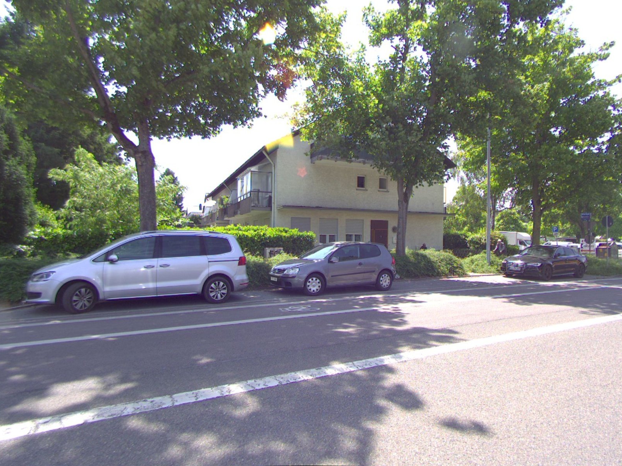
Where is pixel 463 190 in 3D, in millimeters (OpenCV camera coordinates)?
(12351, -3333, 31034)

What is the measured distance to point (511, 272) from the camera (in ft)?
57.5

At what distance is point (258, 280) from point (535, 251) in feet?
45.9

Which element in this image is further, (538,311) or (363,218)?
(363,218)

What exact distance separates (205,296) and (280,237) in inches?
326

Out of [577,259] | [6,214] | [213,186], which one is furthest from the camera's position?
[213,186]

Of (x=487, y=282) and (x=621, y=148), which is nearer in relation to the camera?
(x=487, y=282)

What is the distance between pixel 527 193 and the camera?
2302 centimetres

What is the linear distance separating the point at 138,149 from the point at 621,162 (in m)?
22.7

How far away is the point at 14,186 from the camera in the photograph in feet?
41.0

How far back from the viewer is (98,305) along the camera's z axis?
27.9 feet

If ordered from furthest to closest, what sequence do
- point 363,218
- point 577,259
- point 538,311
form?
1. point 363,218
2. point 577,259
3. point 538,311

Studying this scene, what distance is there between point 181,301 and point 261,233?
26.9ft

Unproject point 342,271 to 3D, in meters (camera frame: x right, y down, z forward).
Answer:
(0.92, 1.09, 11.16)

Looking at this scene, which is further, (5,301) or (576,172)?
(576,172)

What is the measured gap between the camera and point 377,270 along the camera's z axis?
11.9 m

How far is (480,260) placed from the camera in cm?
1888

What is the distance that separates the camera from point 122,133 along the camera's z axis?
38.3 ft

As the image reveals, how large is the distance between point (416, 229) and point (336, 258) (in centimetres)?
1617

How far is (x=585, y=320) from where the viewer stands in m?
6.80

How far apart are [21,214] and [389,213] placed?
19292mm

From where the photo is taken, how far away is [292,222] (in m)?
22.8

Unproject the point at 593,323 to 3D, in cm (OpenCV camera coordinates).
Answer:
(494, 152, 668)
